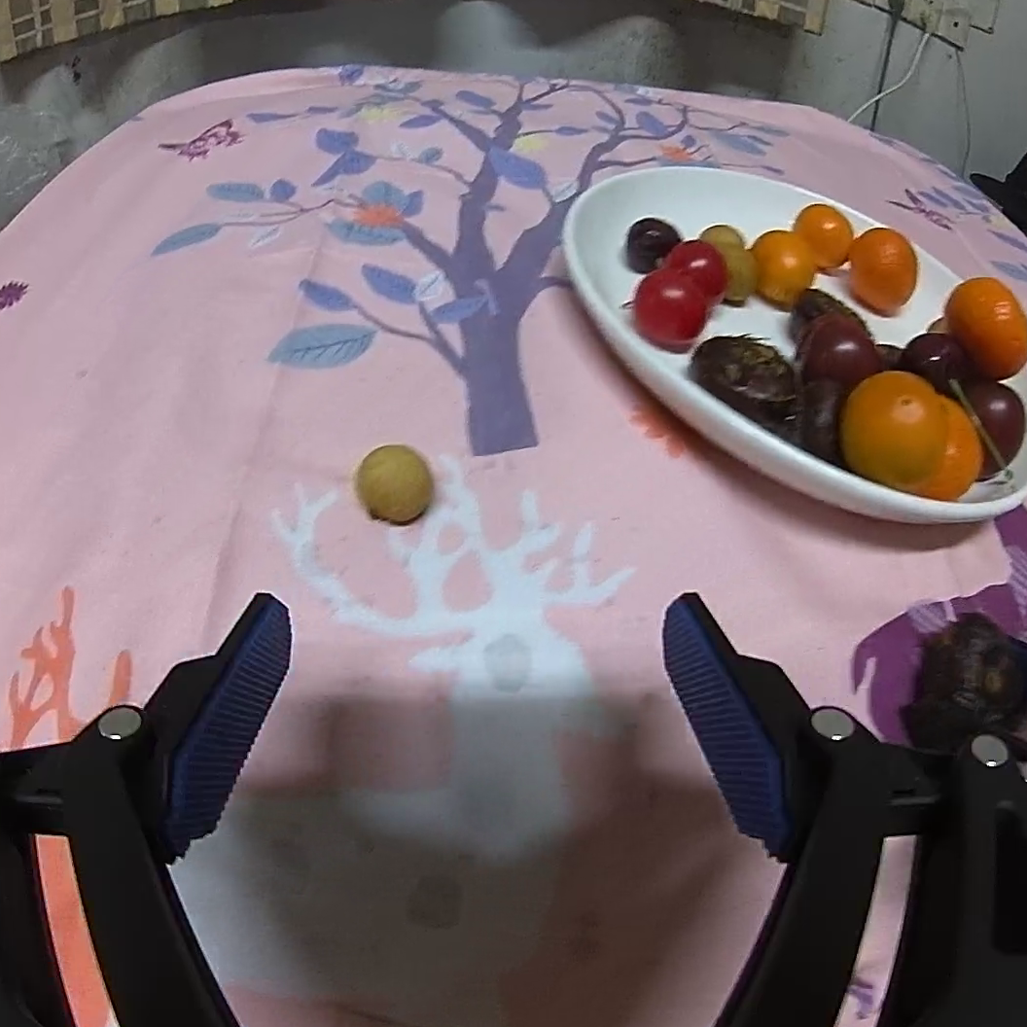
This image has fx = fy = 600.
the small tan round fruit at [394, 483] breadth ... 2.4 cm
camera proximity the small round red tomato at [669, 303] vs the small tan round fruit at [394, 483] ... the small tan round fruit
